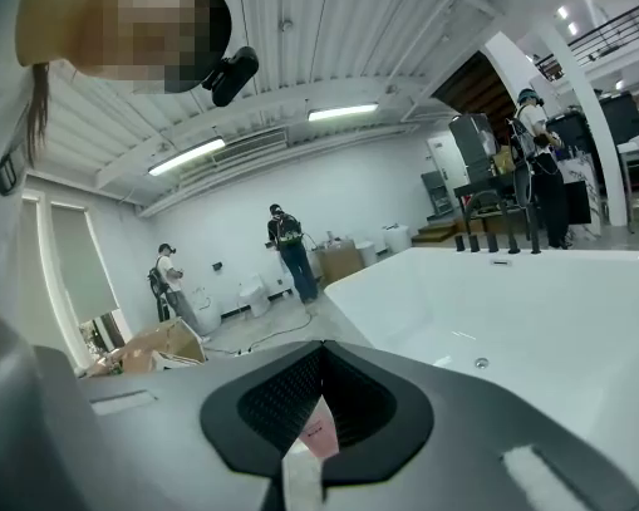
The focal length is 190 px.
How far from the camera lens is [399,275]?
3.906 ft

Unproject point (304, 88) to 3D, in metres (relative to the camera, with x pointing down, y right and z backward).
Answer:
(-2.115, -0.208, -1.937)

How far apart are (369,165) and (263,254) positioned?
9.317 feet

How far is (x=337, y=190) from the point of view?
3.627 metres

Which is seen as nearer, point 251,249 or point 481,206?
point 481,206

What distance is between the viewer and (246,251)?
3446 mm

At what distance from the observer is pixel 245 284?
124.73 inches

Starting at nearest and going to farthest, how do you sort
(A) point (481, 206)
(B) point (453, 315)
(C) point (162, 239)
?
(B) point (453, 315), (A) point (481, 206), (C) point (162, 239)

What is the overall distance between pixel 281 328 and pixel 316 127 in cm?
341.6

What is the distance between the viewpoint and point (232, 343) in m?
2.160

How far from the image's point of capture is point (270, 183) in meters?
3.465

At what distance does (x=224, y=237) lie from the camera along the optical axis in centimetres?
337.6

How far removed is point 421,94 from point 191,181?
421.5 cm

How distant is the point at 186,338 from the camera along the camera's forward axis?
1.381 metres

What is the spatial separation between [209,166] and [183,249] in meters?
1.634

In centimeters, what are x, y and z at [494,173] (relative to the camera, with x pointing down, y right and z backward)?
(-112.6, 241.0, -192.3)

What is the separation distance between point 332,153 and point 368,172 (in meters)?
0.850

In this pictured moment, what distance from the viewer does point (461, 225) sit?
9.479 ft

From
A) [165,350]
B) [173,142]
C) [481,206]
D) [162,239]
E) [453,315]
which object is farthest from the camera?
[162,239]

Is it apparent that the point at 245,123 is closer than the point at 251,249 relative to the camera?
Yes

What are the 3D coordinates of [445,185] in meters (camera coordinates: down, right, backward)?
(-1.650, 2.943, -3.799)

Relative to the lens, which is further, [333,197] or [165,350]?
[333,197]

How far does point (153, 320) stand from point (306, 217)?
10.544ft
